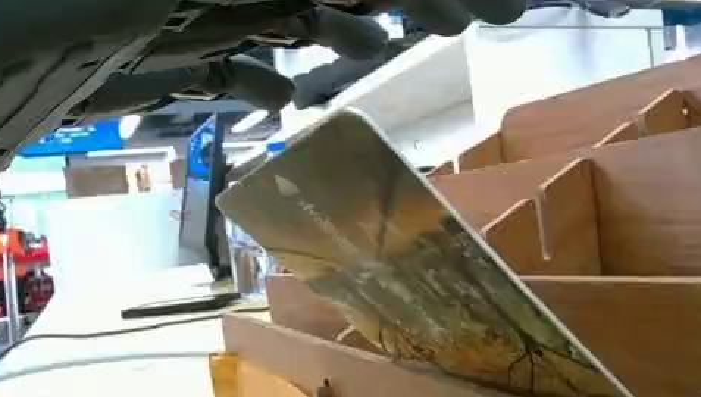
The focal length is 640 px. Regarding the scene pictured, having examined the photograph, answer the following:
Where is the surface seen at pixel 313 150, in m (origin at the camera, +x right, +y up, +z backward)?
(-0.005, 0.007, -0.093)

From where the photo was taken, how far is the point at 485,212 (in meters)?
0.250

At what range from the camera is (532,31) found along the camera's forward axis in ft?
1.691

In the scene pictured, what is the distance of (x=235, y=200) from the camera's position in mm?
119

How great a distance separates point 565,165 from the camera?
0.702 ft

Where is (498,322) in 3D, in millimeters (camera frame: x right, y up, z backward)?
(23, -19, -96)

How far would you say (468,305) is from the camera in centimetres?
9.8

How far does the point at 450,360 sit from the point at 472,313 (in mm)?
21

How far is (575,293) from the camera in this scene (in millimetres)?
124

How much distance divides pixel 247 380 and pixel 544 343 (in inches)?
6.26

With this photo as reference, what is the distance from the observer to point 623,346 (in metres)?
0.116

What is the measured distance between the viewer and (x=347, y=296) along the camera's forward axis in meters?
0.123

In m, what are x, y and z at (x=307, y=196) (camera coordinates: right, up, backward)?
(-0.007, 0.000, -0.104)

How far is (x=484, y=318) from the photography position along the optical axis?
0.097m
